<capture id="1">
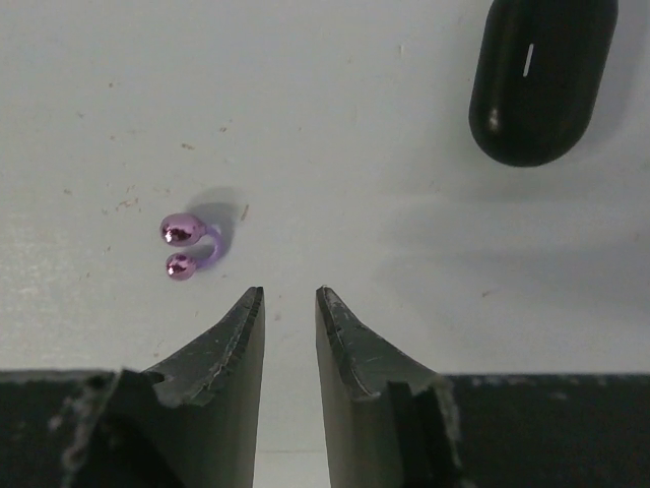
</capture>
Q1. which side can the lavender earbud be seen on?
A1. left

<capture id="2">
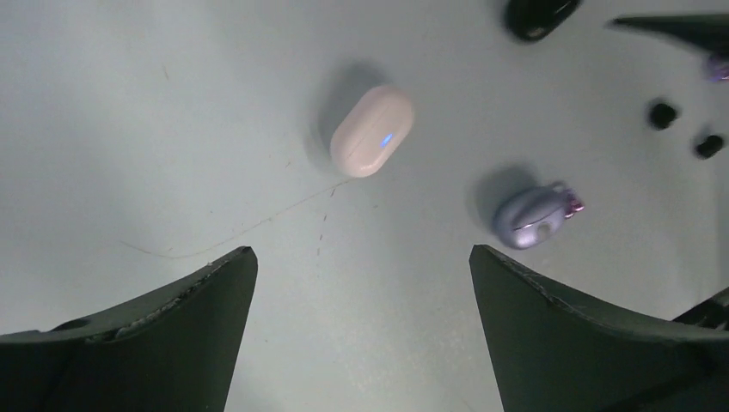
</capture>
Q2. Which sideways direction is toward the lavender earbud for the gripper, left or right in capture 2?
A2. right

